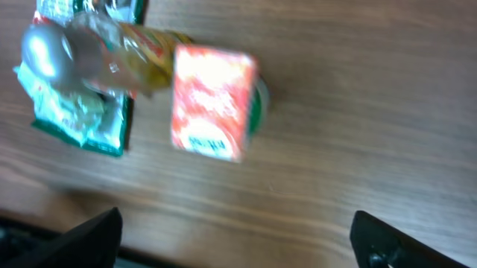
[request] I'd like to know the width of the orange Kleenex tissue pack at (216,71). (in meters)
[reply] roughly 0.055 meters
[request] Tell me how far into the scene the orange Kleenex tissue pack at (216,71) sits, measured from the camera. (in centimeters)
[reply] roughly 15.6 centimeters
